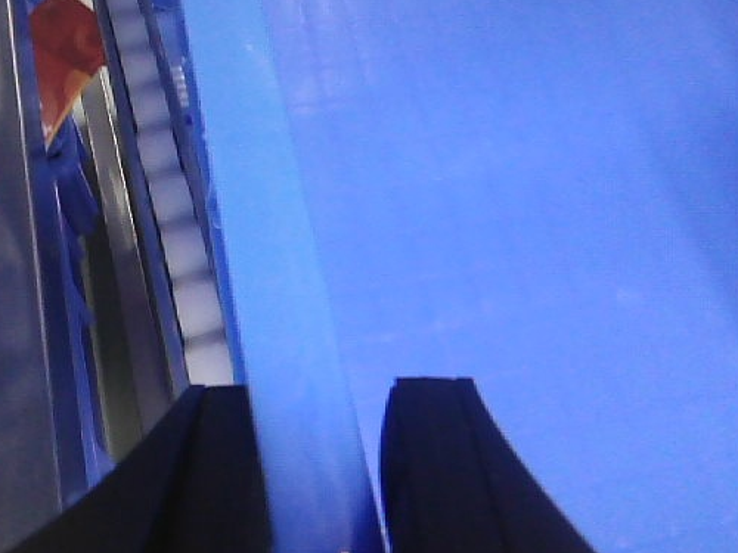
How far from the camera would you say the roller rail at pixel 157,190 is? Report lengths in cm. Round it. Approximately 42 cm.
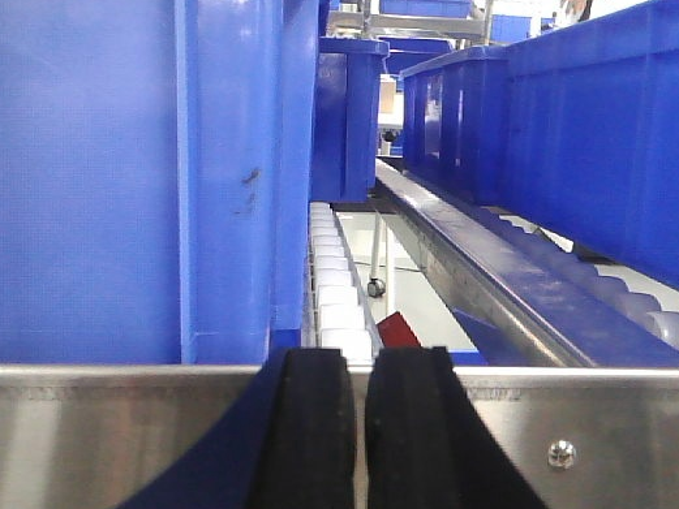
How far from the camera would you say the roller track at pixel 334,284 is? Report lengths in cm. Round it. Approximately 38 cm.
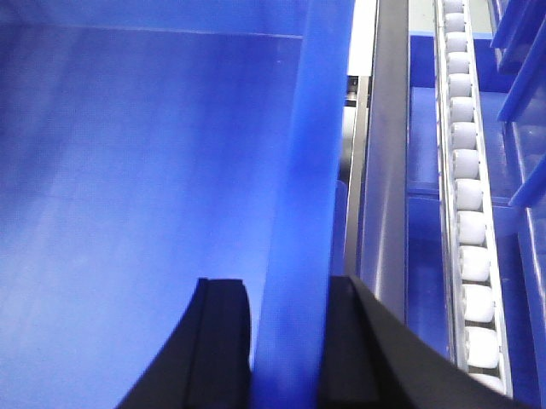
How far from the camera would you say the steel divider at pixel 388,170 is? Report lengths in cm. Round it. Approximately 36 cm.
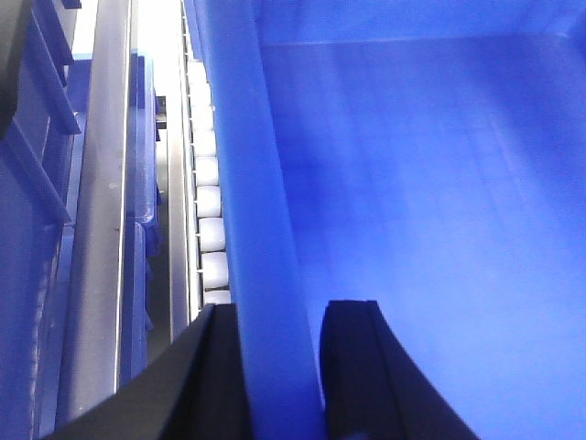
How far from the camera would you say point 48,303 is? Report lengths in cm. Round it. Approximately 33 cm.
